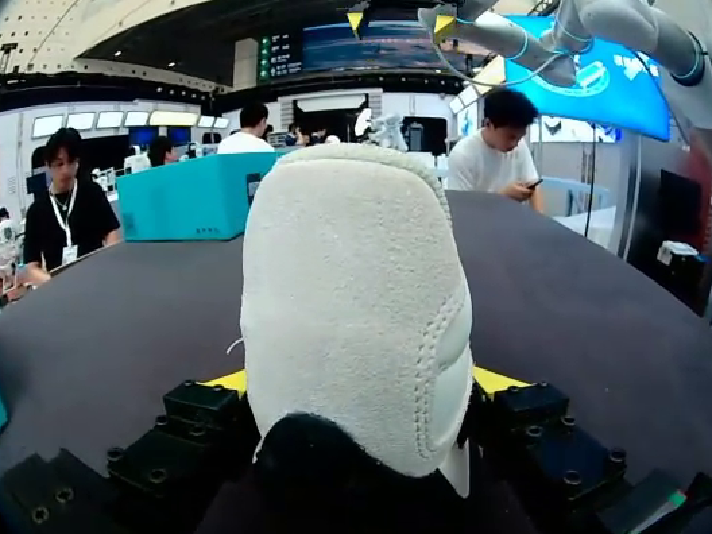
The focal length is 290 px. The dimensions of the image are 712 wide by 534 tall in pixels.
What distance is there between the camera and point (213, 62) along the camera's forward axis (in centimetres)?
513.9

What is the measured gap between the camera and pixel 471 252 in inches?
13.91

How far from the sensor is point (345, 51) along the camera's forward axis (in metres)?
5.256

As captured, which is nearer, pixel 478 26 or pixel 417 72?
pixel 478 26

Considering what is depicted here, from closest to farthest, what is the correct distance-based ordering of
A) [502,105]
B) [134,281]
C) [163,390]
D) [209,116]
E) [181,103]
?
1. [163,390]
2. [134,281]
3. [502,105]
4. [181,103]
5. [209,116]

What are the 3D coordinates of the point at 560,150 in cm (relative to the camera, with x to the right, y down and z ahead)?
(291.5, -166.6, 306.3)

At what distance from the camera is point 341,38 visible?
5058 millimetres

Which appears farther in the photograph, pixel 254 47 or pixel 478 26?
pixel 254 47

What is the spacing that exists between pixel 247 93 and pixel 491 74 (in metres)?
5.921

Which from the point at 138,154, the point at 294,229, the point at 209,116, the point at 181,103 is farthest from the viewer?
the point at 209,116

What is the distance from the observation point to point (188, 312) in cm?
22.5

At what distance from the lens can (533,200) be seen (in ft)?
3.615

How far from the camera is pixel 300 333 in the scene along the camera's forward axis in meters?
0.056

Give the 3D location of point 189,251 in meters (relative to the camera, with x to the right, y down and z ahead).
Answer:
(-0.257, -0.022, 0.386)

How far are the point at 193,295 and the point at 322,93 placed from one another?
724.1cm

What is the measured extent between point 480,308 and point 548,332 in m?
0.063

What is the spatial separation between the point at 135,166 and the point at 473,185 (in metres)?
5.654

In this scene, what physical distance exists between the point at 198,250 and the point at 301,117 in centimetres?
704.8

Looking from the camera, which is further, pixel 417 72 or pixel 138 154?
pixel 417 72

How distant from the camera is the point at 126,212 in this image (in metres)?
0.435

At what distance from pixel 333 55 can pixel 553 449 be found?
23.880ft

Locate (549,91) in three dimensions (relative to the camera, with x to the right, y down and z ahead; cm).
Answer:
(104.0, -95.3, 105.8)

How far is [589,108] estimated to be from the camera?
3.131ft
